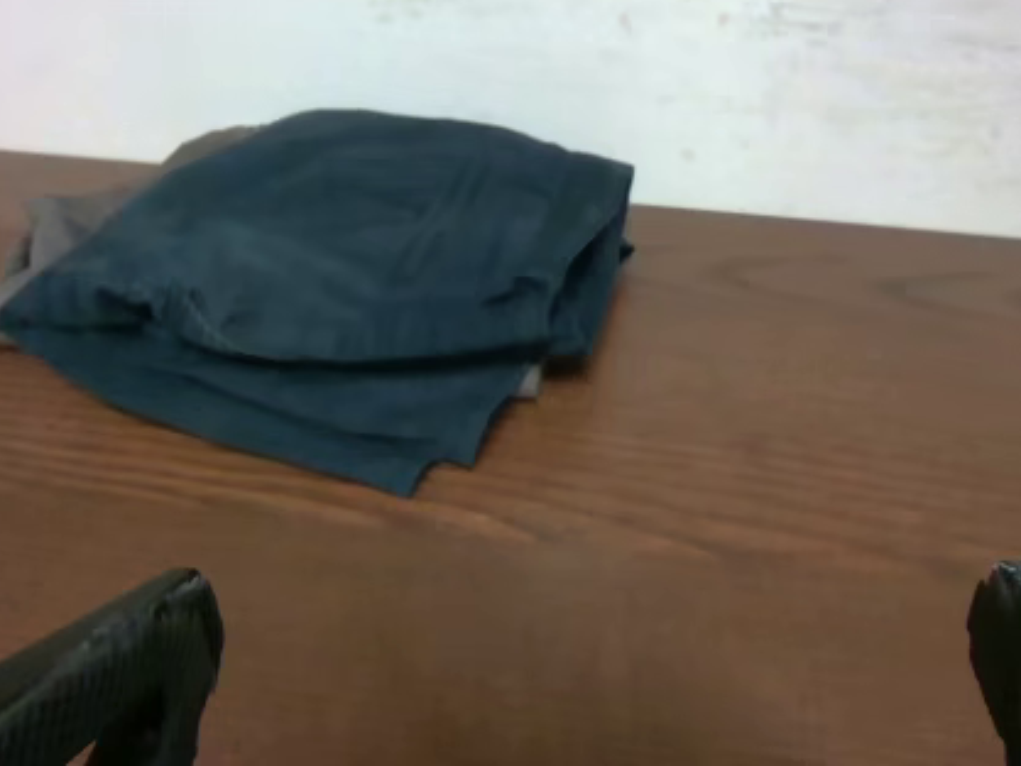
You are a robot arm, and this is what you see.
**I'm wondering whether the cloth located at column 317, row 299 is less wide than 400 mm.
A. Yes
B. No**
A.

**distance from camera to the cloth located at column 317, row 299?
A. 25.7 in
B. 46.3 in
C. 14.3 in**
C.

